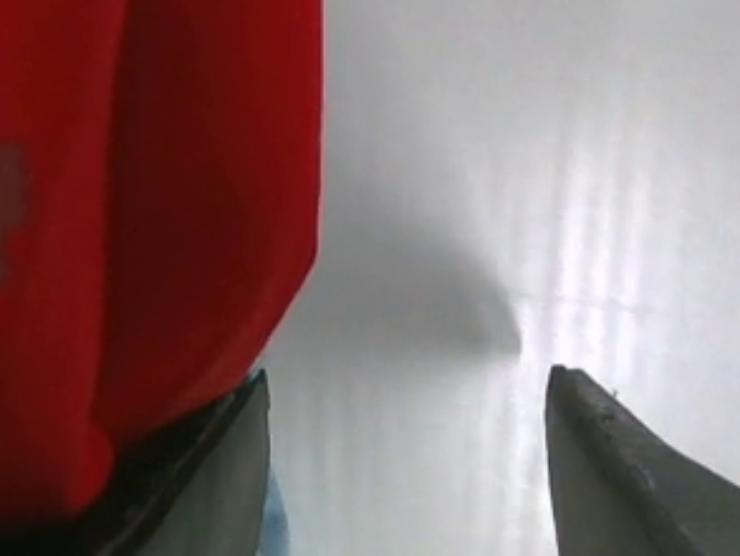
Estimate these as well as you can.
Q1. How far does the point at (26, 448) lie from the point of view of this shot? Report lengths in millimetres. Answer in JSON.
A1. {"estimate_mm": 107}

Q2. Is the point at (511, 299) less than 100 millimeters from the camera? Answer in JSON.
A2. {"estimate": false}

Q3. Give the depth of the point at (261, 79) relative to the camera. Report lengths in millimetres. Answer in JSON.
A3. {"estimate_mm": 126}

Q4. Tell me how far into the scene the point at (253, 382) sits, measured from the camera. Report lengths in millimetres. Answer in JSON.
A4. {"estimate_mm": 135}

